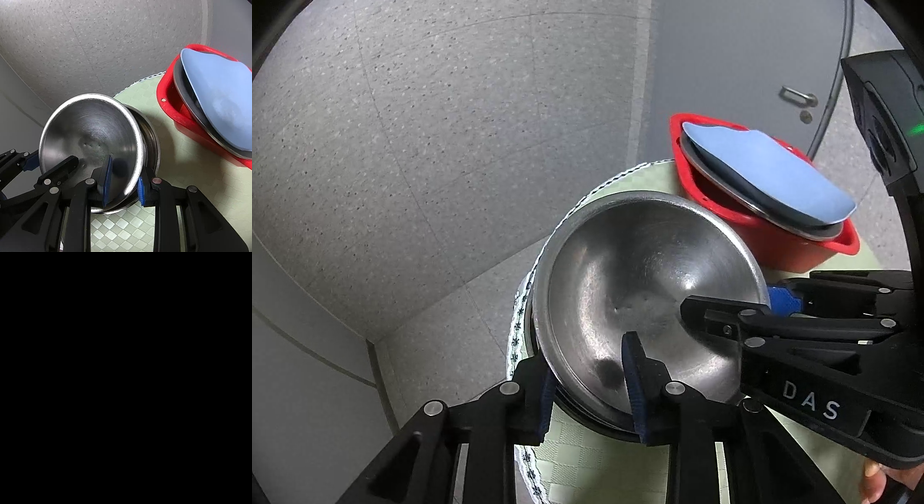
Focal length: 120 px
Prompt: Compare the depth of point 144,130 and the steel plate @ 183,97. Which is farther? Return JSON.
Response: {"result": "point 144,130"}

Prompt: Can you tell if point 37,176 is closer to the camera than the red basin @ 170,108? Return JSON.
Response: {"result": false}

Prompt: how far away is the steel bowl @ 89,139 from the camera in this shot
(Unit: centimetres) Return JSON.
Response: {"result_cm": 14.6}

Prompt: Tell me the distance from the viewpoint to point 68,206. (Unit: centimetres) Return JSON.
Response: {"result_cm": 6.1}

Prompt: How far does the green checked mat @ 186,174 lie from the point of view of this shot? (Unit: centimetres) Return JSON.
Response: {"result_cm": 14.9}

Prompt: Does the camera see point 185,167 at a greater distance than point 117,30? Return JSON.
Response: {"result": false}

